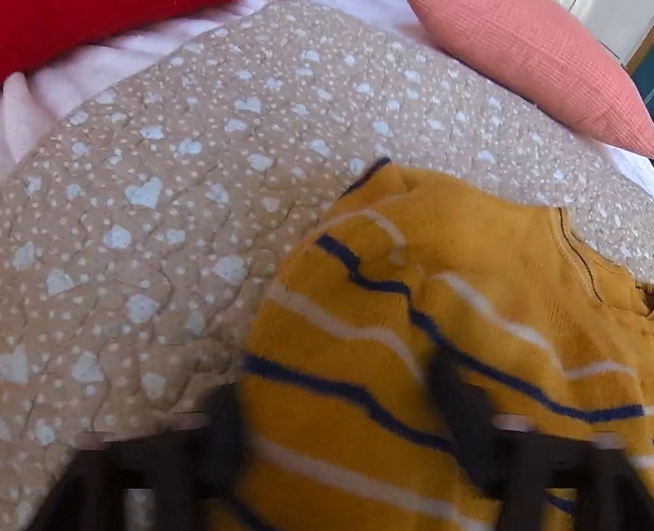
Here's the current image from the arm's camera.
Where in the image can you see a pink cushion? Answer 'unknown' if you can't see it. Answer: x=531, y=50
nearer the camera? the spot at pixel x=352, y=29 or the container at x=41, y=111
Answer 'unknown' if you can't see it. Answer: unknown
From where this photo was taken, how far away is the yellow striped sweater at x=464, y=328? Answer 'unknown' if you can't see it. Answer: 4.8 inches.
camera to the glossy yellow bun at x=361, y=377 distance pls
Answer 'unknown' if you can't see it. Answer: unknown
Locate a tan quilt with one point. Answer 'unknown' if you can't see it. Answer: x=132, y=217
